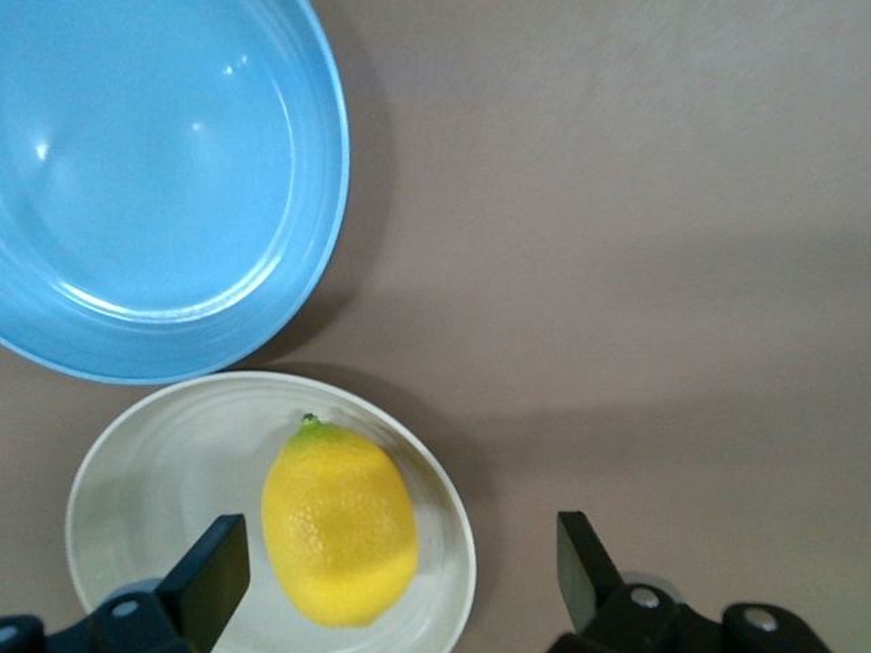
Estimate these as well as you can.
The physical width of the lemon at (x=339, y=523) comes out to seven centimetres.
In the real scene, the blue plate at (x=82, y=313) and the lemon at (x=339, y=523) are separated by sixteen centimetres, point to point.
